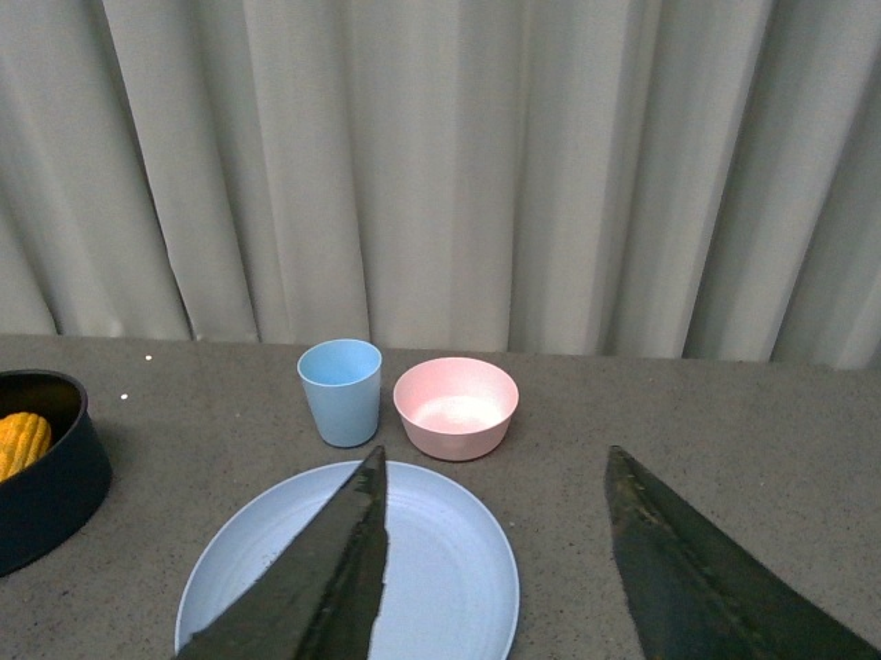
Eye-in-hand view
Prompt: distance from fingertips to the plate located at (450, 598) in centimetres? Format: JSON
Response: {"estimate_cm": 32.7}

